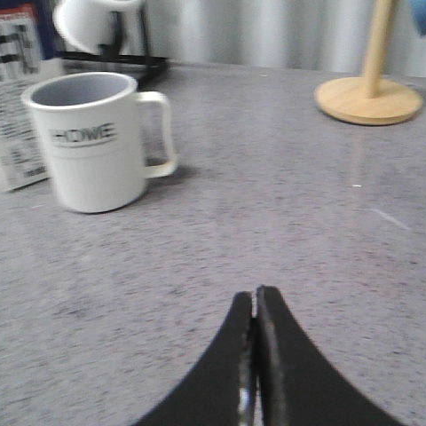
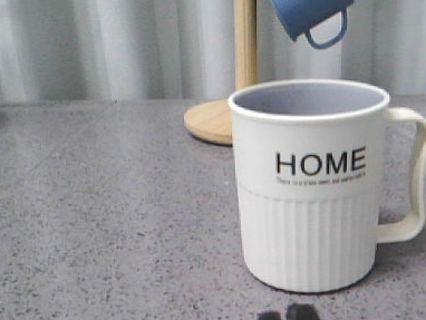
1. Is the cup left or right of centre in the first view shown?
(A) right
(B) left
B
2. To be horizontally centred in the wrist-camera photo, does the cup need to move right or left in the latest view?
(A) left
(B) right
A
